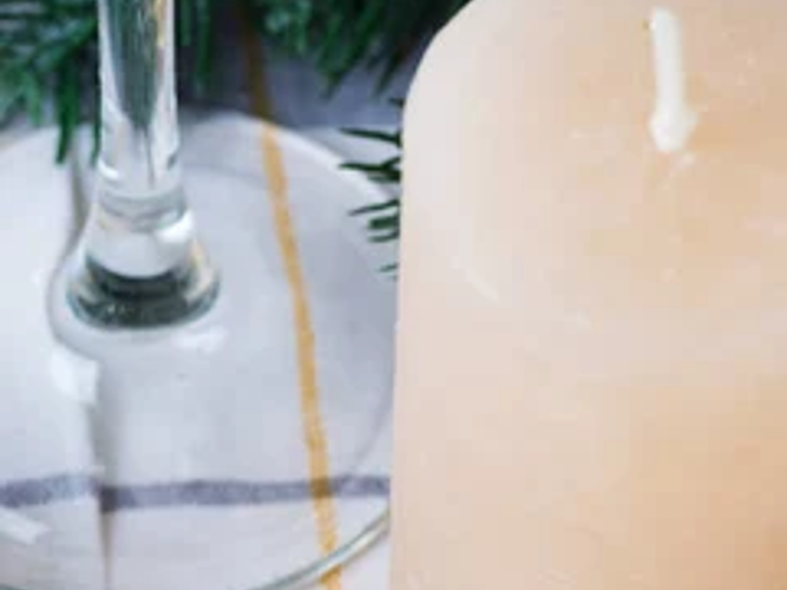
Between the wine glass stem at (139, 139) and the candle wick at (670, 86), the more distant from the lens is the wine glass stem.
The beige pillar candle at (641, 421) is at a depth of 46 cm.
